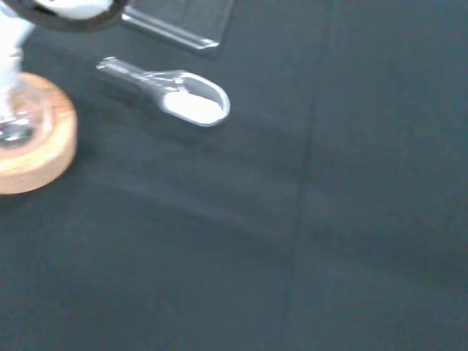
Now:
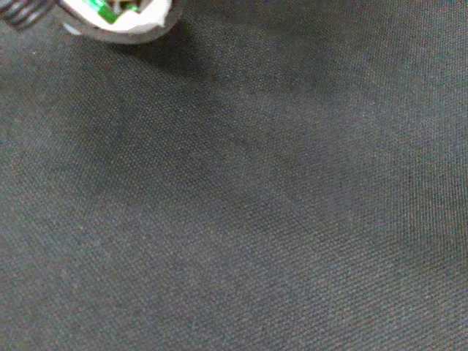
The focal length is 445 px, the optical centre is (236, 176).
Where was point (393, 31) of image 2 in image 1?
[239, 151]
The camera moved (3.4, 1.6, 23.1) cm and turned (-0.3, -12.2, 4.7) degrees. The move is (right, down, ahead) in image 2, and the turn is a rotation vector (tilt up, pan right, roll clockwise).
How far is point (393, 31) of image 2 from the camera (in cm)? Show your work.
In image 1: (239, 151)
Lens distortion: small
Without the rotation = (239, 151) rotated by (0.3, 12.2, -4.7) degrees = (333, 144)
Disparity in y = 144 - 31 = 113 px
Pixels from centre = 144 - 176 = -32 px
Depth = (focal length * move down - pixels from centre * move ahead) / disparity = (445 * 1.6 - (-32) * 23.1) / 113 = (712 - (-739.2)) / 113 = 1451.2 / 113 = 12.8 cm
